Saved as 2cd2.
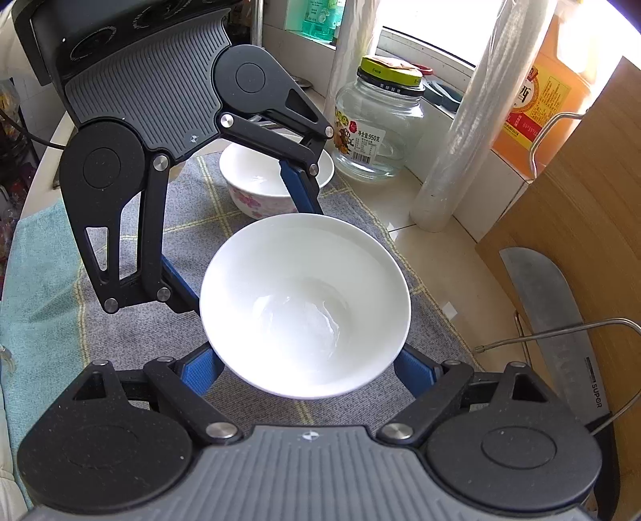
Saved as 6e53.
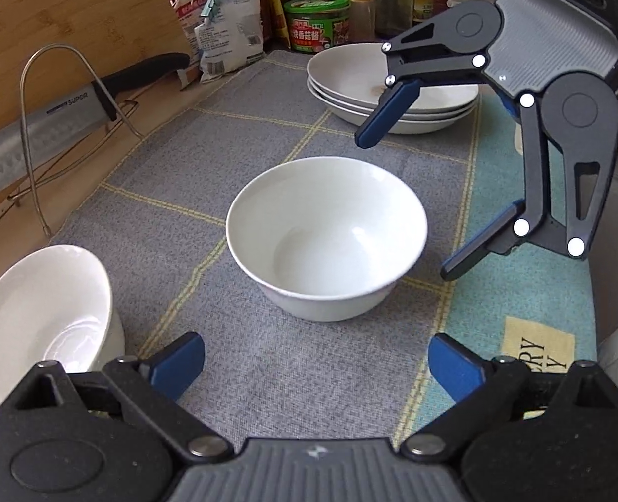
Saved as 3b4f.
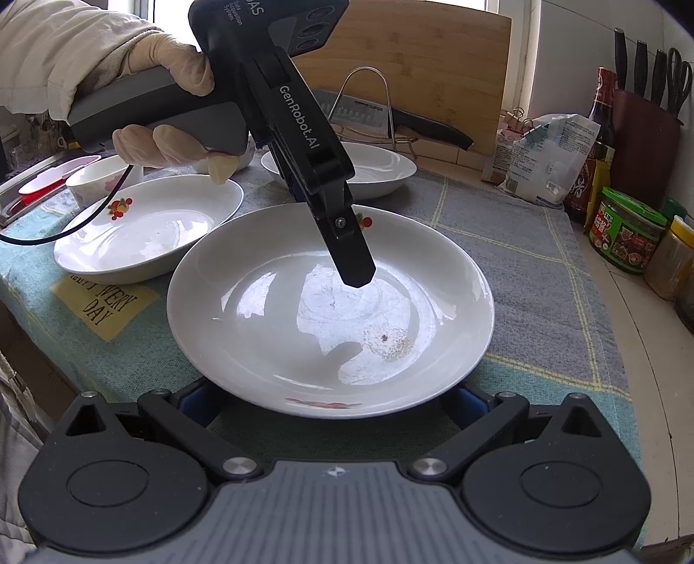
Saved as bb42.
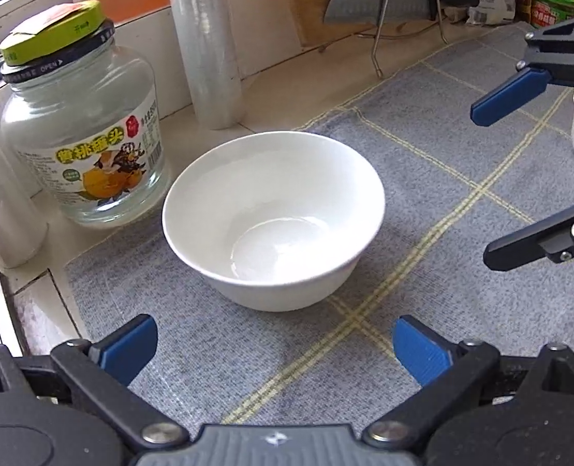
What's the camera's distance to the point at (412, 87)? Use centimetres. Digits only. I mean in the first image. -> 27.1
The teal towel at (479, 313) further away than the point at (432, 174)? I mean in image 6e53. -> nope
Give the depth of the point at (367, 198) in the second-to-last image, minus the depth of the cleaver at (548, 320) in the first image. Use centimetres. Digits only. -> 13.7
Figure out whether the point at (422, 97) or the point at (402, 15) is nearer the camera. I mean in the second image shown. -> point at (422, 97)
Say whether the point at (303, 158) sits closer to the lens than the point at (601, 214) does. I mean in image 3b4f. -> yep
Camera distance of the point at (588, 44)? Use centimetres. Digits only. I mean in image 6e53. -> 11.6
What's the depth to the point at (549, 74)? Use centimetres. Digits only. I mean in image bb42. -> 16.6
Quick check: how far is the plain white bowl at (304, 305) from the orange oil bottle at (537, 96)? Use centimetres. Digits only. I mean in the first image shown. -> 30.5
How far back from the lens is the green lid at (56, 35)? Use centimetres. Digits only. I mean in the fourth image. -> 17.0
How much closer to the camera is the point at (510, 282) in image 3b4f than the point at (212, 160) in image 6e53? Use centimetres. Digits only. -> 9.2
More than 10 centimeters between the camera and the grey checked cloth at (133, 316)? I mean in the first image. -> yep
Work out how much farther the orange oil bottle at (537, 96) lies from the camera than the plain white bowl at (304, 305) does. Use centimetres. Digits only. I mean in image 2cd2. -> 2.9
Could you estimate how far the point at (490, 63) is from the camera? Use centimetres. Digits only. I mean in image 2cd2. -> 17.5
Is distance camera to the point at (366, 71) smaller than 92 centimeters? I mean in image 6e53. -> yep
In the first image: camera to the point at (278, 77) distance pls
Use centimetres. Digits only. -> 14.0
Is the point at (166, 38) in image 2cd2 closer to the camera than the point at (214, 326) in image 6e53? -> yep
